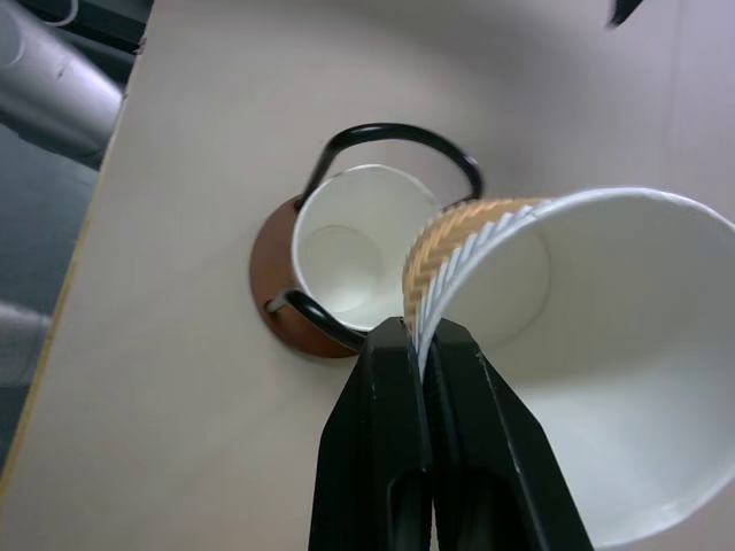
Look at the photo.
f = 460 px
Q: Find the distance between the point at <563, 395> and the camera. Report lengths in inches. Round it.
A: about 5in
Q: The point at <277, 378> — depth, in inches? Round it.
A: about 11in
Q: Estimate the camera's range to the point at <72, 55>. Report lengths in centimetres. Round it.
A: about 44cm
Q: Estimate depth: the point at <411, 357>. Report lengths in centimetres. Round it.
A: about 7cm
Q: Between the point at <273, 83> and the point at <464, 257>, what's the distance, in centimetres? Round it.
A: about 26cm
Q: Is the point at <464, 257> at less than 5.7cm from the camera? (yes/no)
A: no
